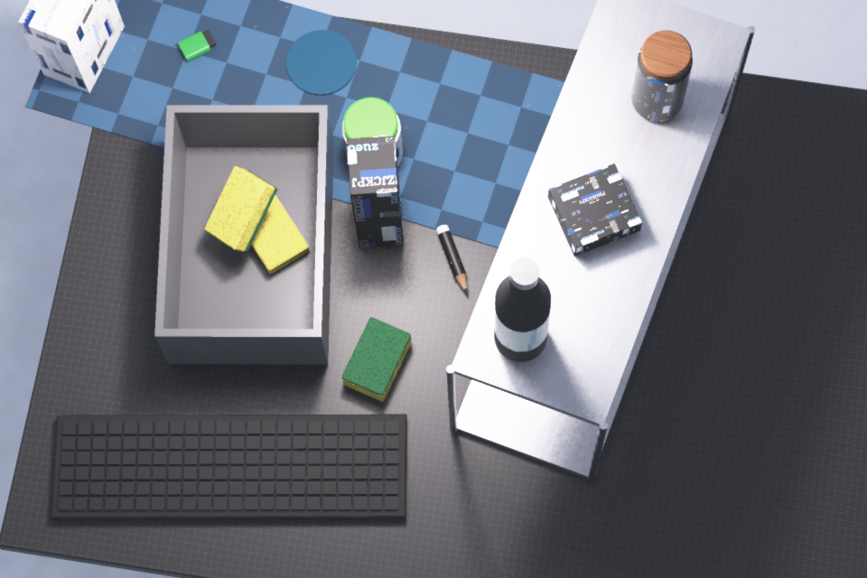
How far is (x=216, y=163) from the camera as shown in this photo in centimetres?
270.7

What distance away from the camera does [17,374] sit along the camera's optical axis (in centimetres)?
325.5

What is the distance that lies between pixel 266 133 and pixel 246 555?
0.535 metres

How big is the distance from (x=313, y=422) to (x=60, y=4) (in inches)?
23.91

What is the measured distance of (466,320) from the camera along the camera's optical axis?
8.664 ft

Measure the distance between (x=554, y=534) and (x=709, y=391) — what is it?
0.870 feet

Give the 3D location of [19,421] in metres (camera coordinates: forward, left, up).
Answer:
(3.232, 0.638, -0.204)

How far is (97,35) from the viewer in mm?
2686

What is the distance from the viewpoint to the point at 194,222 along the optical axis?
2.683m

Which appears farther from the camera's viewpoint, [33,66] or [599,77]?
[33,66]

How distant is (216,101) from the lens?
8.980 feet

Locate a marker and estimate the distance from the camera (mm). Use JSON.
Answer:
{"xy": [452, 256], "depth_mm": 2648}

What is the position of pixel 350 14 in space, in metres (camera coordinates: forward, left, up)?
(3.432, 0.135, 0.449)

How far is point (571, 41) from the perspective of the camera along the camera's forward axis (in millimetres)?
3409

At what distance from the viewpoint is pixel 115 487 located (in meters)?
2.567

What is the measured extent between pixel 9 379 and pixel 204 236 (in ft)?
2.339

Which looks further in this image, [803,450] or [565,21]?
[565,21]

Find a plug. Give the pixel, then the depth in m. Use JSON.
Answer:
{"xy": [196, 45], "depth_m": 2.747}

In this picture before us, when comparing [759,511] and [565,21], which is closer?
[759,511]
